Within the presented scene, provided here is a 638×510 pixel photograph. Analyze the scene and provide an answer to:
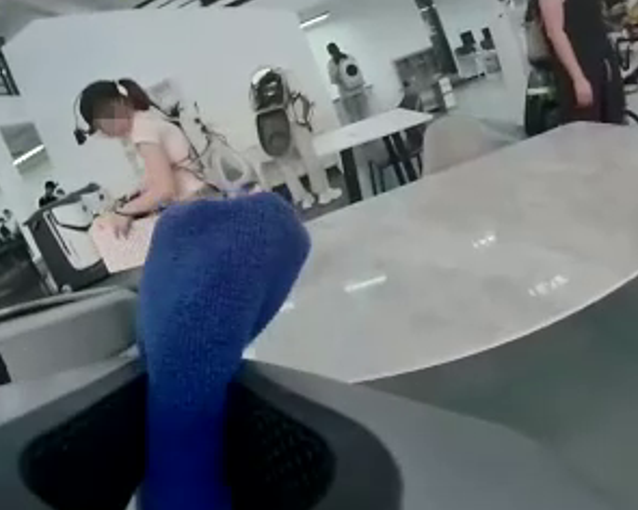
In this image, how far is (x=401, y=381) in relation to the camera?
46.8 cm

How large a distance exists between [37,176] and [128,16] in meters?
3.704

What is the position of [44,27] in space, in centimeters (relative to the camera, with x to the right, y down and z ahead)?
(-352.0, -314.7, 269.8)

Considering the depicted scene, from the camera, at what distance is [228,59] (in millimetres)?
3346

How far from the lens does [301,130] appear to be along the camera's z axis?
3.148 m

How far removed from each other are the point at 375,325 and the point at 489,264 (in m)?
0.237

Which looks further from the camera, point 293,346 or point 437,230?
point 437,230

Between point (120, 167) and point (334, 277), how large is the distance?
3.909 metres

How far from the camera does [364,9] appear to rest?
5.610 m

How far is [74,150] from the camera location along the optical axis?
336.4cm

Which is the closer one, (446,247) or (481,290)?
(481,290)

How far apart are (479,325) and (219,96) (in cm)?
378.2

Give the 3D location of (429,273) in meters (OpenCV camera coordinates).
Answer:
(0.205, 0.036, 0.643)

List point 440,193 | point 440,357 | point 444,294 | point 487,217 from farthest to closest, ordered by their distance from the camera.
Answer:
point 440,193, point 487,217, point 444,294, point 440,357

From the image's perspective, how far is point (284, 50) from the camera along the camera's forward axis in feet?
11.357

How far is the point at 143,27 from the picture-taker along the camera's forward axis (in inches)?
119.27

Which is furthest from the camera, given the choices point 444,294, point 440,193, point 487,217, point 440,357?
point 440,193

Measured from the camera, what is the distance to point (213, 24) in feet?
10.491

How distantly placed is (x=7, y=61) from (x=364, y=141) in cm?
509.9

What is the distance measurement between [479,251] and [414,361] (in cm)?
29.0

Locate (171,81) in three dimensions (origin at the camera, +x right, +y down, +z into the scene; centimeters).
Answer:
(-164.7, -209.6, 328.1)

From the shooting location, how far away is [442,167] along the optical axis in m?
1.434

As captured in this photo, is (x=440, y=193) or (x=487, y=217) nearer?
(x=487, y=217)
